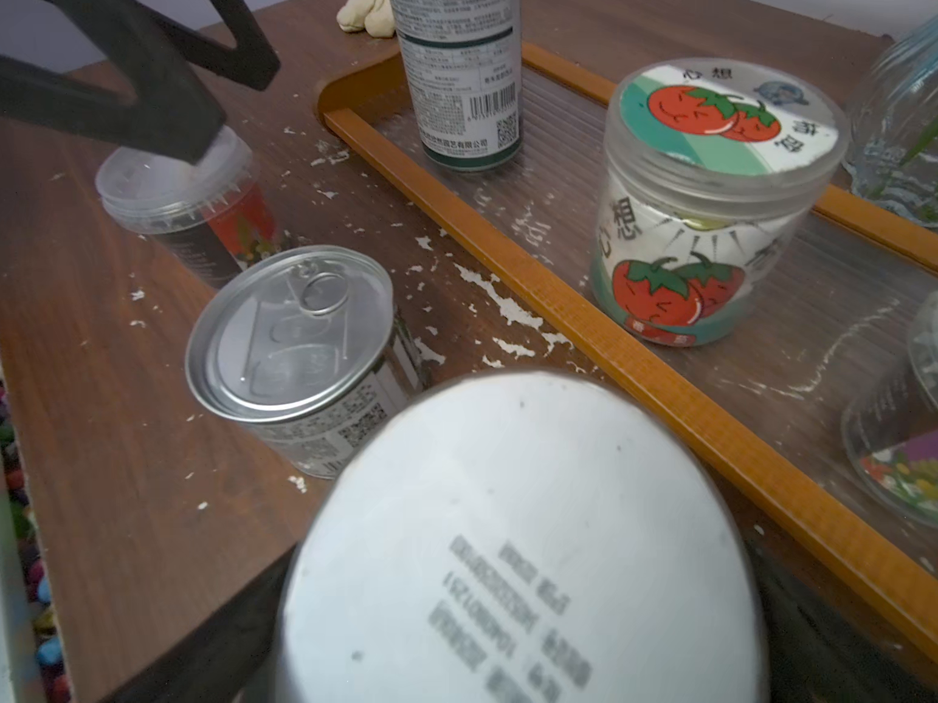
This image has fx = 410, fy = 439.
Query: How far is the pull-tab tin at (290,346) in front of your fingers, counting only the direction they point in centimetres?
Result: 6.7
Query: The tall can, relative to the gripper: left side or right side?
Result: left
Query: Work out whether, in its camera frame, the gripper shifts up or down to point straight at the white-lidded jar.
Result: up
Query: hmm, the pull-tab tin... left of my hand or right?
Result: left
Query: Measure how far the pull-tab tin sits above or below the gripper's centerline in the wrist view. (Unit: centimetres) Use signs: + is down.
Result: -1.7
